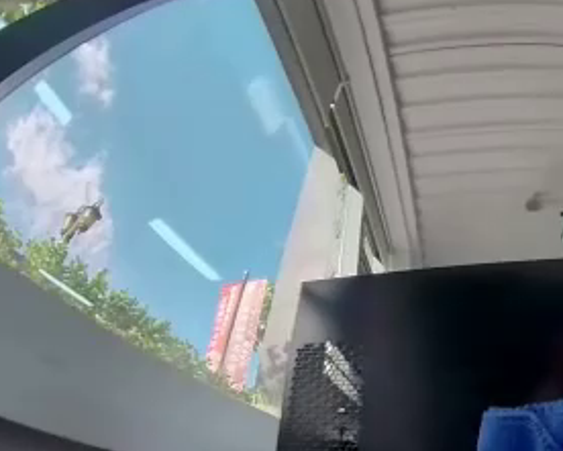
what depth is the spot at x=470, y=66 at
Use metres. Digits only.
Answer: 2.11
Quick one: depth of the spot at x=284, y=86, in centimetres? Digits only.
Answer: 170
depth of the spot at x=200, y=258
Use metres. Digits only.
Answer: 0.99
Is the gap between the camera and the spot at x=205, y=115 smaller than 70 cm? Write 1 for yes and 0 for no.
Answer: 0
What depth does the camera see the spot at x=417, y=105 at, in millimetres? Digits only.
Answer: 2453
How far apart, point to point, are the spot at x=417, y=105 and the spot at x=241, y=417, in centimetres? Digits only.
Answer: 269
